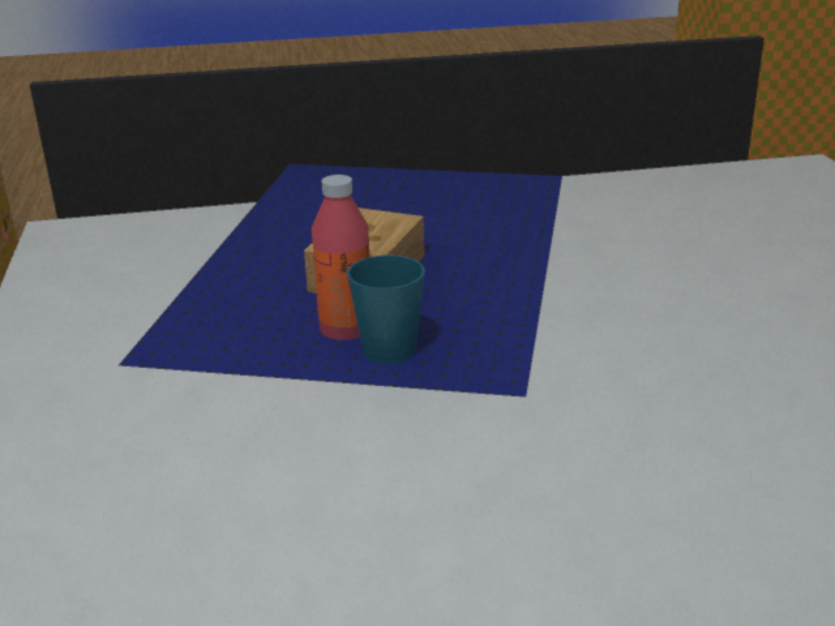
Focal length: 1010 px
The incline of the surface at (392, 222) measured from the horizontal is 0 degrees.
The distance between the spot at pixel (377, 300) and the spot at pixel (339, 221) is 0.10 meters.
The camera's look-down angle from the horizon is 28 degrees.
